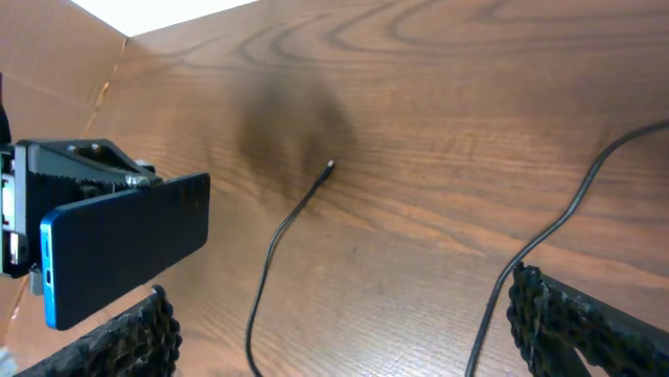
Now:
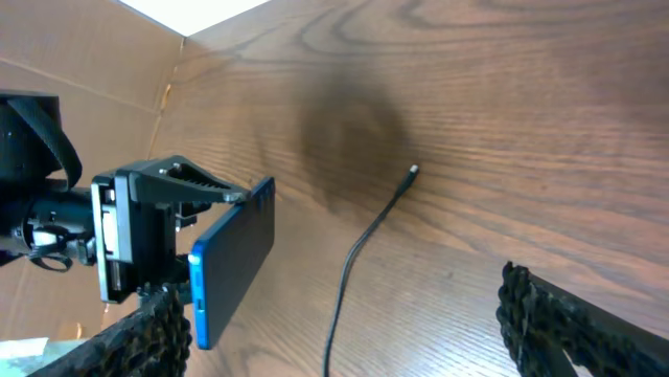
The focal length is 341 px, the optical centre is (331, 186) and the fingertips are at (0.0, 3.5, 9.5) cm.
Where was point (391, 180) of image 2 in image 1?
[312, 174]
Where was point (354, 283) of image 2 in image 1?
[277, 262]
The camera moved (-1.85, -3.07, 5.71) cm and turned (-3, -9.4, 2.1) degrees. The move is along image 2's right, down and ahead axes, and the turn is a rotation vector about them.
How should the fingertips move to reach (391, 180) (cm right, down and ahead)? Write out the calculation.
Match in image 1: (312, 174)
Lens distortion: small
Corrected for the turn = (312, 174) rotated by (3, 9.4, -2.1) degrees = (367, 156)
Parallax in x = 367 − 391 = -24 px
Pixels from centre = 367 − 331 = 36 px
Depth = (focal length × move right − pixels from centre × move ahead) / parallax = (341 × (-1.85) − 36 × 5.71) / (-24) = (-630.85 − 205.56) / (-24) = -836.41 / (-24) = 34.9 cm
Right of the camera = (x − centre x) × depth / focal length = (391 − 331) × 34.9 / 341 = 6.1 cm
Down from the camera = (y − centre y) × depth / focal length = (180 − 186) × 34.9 / 341 = -0.6 cm
From the fingertips = (right, down, depth) − fingertips = (6.1, -0.6, 34.9) − (0.0, 3.5, 9.5) = (6.1, -4.1, 25.4) cm
Between the fingers? no
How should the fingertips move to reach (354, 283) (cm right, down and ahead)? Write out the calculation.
Match in image 1: (277, 262)
Lens distortion: small
Corrected for the turn = (277, 262) rotated by (3, 9.4, -2.1) degrees = (336, 244)
Parallax in y = 244 − 283 = -39 px
Pixels from centre = 244 − 186 = 58 px
Depth = (focal length × move down − pixels from centre × move ahead) / parallax = (341 × (-3.07) − 58 × 5.71) / (-39) = (-1046.87 − 331.18) / (-39) = -1378.05 / (-39) = 35.3 cm
Right of the camera = (x − centre x) × depth / focal length = (354 − 331) × 35.3 / 341 = 2.4 cm
Down from the camera = (y − centre y) × depth / focal length = (283 − 186) × 35.3 / 341 = 10.0 cm
From the fingertips = (right, down, depth) − fingertips = (2.4, 10.0, 35.3) − (0.0, 3.5, 9.5) = (2.4, 6.5, 25.8) cm
Between the fingers? no
